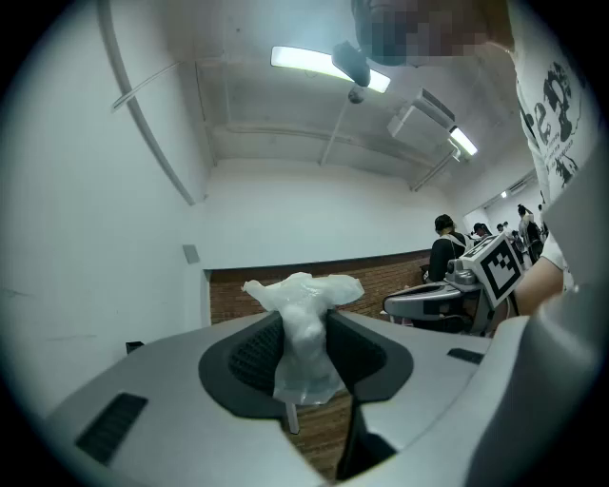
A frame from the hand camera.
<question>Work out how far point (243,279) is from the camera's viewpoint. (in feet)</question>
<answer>about 5.9 feet</answer>
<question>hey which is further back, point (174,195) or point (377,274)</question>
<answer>point (377,274)</answer>
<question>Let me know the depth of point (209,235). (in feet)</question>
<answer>about 5.6 feet</answer>
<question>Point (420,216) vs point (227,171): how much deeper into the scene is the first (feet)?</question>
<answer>about 2.6 feet</answer>
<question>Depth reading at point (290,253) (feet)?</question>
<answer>about 6.3 feet</answer>
